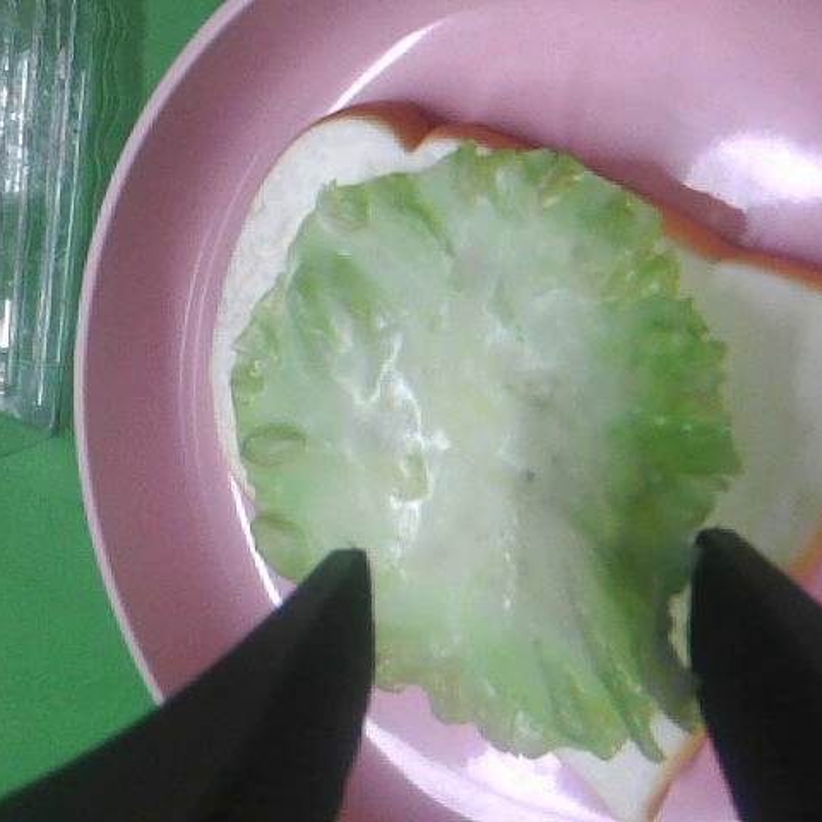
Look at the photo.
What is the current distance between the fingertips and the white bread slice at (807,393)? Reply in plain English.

Around 62 mm to the white bread slice at (807,393).

